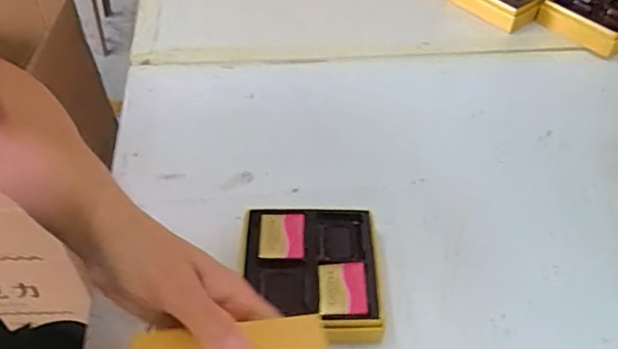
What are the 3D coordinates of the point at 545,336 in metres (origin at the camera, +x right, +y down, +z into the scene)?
(0.167, 0.115, 0.368)

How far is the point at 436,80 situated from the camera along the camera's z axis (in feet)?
1.873

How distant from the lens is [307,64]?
59.1cm

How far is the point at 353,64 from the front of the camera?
596mm

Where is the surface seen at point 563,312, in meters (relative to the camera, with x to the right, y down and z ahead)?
(0.186, 0.100, 0.381)

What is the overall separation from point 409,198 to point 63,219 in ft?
0.870

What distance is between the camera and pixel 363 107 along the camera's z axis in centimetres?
53.8

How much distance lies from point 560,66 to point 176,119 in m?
0.424

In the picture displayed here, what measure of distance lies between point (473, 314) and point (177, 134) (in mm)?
307

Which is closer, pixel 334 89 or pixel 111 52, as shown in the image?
pixel 334 89

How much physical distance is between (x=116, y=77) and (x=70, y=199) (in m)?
1.808

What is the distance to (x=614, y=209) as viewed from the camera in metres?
0.440

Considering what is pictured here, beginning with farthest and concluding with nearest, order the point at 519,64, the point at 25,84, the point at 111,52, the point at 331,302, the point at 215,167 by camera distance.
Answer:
the point at 111,52 → the point at 519,64 → the point at 215,167 → the point at 25,84 → the point at 331,302

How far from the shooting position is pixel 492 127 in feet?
1.709

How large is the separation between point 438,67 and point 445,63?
0.011m

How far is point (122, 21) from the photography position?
2.054 meters

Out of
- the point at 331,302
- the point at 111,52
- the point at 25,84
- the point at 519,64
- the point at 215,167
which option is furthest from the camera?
the point at 111,52

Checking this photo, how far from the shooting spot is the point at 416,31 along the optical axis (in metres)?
0.707

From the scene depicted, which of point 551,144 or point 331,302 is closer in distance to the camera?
point 331,302

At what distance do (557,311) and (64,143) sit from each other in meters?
0.363

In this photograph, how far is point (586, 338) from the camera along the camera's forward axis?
368 mm

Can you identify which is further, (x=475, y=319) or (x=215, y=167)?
(x=215, y=167)

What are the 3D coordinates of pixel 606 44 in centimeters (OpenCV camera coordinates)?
(34.1, -14.9, 60.7)
